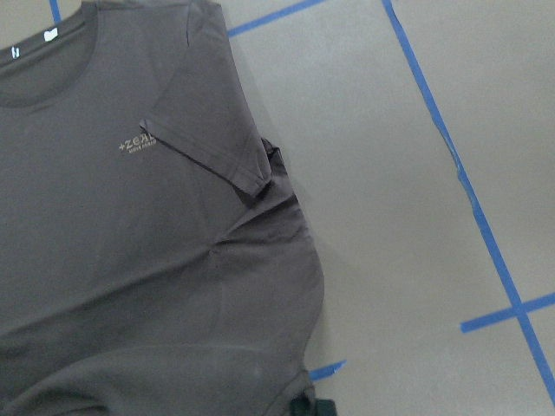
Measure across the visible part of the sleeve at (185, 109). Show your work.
Physical size: about 12.8 cm
Edges: (141, 123), (242, 92)
Apparent size = sqrt((242 - 141)^2 + (123 - 92)^2) = 106 px
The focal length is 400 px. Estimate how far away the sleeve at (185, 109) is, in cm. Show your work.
Depth = focal length * physical size / apparent size = 400 * 12.8 / 106 = 48.3 cm
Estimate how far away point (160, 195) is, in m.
0.461
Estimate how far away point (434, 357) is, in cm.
39.3
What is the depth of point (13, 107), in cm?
50.9
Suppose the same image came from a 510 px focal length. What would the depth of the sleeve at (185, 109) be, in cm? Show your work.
Depth = focal length * physical size / apparent size = 510 * 12.8 / 106 = 61.6 cm
